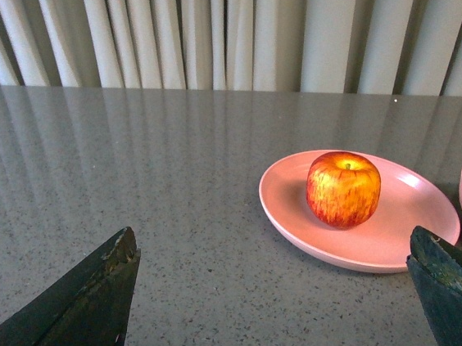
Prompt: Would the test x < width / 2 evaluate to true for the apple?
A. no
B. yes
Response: A

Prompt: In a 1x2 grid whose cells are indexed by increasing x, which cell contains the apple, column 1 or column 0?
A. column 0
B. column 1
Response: B

